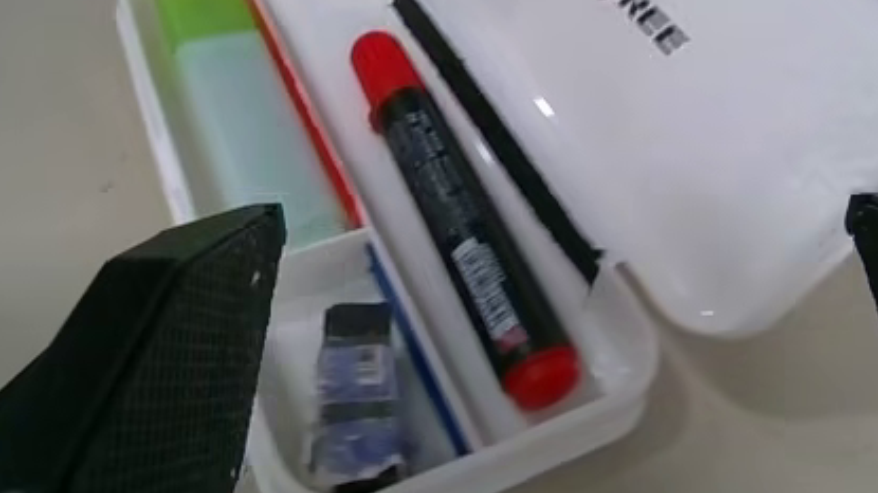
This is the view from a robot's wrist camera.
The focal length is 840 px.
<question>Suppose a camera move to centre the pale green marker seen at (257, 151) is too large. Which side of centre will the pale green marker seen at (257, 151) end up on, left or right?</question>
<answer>Right.</answer>
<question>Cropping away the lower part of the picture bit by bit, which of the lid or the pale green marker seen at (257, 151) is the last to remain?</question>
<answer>The lid.</answer>
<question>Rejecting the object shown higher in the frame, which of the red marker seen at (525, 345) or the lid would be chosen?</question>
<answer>The red marker.</answer>
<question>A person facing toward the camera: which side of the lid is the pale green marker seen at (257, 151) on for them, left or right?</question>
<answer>Right.</answer>
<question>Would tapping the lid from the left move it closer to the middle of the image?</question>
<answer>No.</answer>
